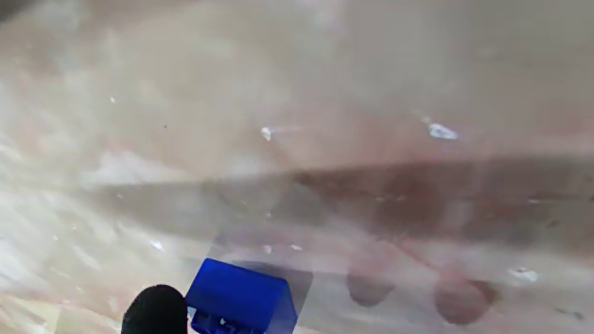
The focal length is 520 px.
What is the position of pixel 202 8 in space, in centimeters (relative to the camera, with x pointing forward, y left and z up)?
(10.7, 2.0, 3.2)

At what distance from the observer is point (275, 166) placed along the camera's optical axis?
0.459ft

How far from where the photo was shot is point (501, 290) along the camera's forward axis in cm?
15.3

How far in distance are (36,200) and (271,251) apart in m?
0.10

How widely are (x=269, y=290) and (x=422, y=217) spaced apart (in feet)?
0.22

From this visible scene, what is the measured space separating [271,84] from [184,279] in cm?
12.8

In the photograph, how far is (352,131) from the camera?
0.401 feet

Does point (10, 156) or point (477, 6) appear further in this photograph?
point (10, 156)

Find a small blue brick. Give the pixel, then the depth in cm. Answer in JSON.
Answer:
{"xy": [244, 311], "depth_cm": 17.4}

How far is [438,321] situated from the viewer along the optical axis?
0.18m

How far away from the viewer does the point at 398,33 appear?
100 mm

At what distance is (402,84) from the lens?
0.356ft

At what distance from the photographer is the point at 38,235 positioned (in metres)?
0.23

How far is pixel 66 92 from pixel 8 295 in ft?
0.96

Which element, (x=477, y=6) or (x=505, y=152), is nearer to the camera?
(x=477, y=6)

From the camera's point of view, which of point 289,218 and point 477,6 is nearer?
point 477,6

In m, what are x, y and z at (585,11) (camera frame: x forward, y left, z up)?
(0.089, -0.043, 0.023)

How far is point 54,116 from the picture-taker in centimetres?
15.0
